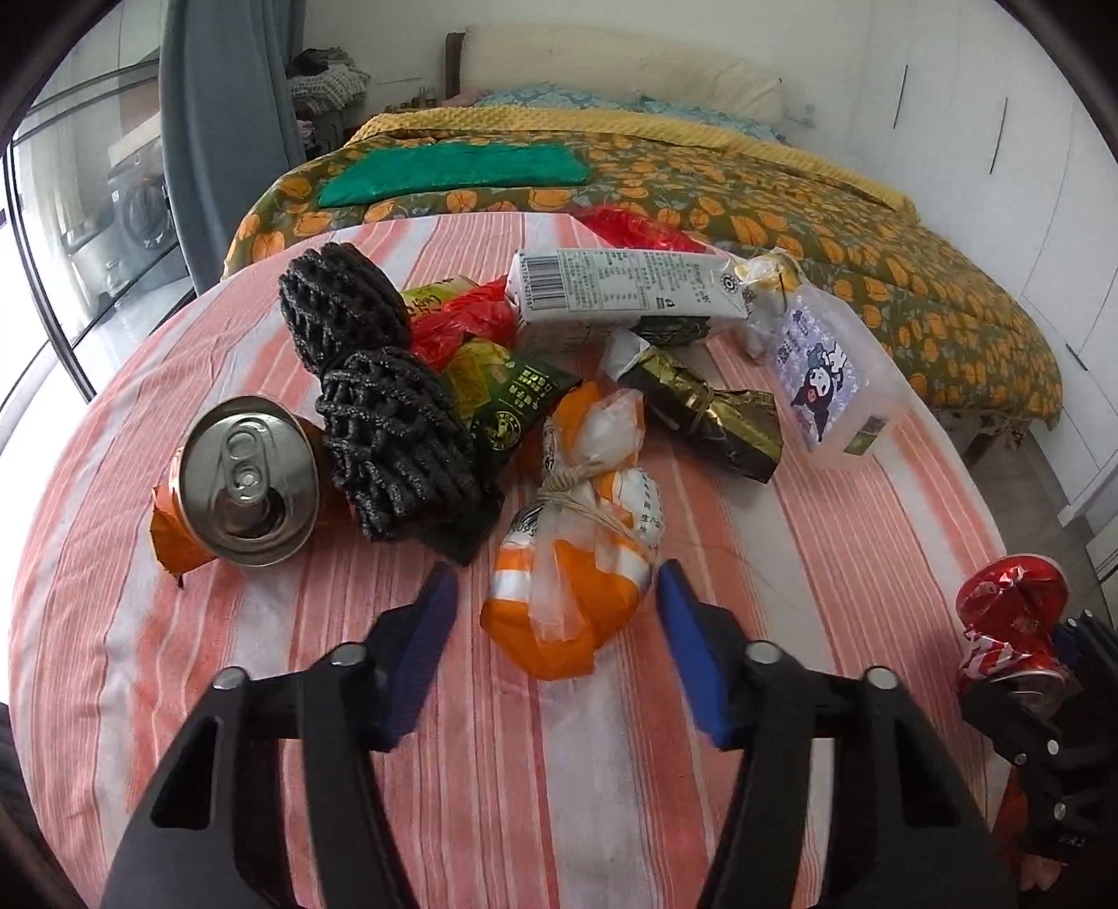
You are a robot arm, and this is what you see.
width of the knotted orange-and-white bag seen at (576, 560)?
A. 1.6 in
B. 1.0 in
A
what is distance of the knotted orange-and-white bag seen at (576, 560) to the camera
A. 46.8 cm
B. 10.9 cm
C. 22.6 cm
B
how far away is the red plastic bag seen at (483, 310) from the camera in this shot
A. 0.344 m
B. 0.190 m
B
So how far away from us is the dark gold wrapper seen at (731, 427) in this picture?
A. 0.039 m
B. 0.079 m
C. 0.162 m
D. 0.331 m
C
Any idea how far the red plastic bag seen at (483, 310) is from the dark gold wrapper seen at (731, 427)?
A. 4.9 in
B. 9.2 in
A
